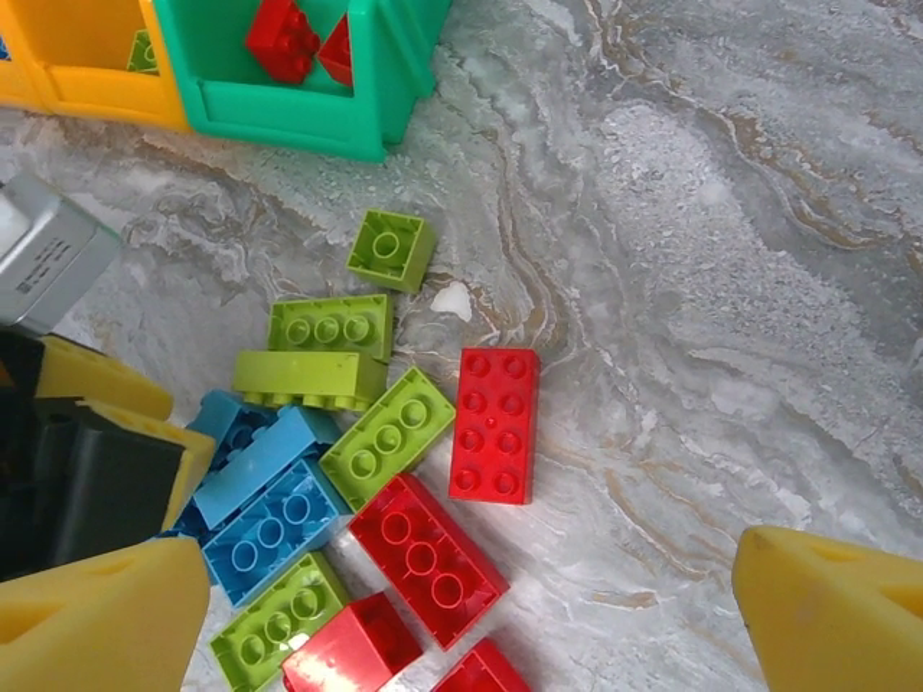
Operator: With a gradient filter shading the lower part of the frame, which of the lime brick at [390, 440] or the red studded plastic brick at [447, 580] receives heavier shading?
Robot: the red studded plastic brick
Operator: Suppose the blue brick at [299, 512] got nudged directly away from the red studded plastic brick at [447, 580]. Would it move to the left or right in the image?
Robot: left
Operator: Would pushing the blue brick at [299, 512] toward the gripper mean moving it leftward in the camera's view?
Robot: no
